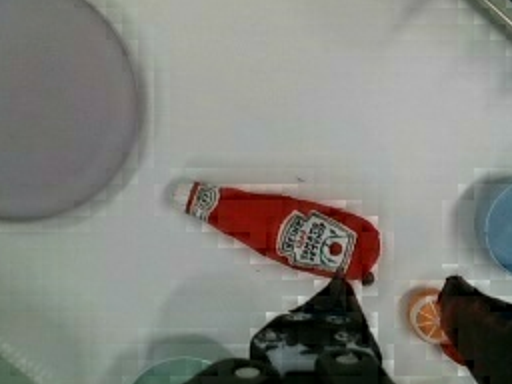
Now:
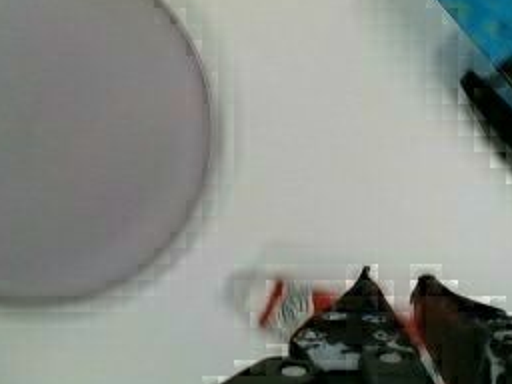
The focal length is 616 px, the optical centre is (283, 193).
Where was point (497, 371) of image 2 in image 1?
on the gripper
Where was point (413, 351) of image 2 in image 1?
on the gripper
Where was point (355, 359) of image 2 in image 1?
on the gripper
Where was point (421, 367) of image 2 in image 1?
on the gripper
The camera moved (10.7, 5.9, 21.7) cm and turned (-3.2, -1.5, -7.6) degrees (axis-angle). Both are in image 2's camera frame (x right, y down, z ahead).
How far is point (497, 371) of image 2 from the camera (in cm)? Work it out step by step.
In image 1: it moves with the camera, so can't triangulate
Depth ≈ 11.8 cm
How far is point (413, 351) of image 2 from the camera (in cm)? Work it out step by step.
In image 1: it moves with the camera, so can't triangulate
Depth ≈ 11.9 cm
